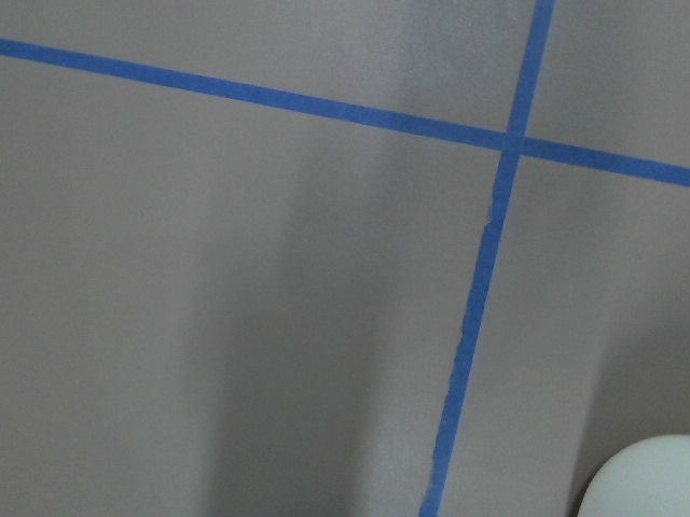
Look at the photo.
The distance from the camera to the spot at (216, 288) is 29.1 centimetres.
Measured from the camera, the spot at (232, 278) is 29.0 centimetres away.
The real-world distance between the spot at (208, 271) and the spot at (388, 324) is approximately 10.9 centimetres.
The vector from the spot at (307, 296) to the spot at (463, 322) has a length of 8.8 centimetres.
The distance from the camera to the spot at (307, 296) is 28.6 centimetres.
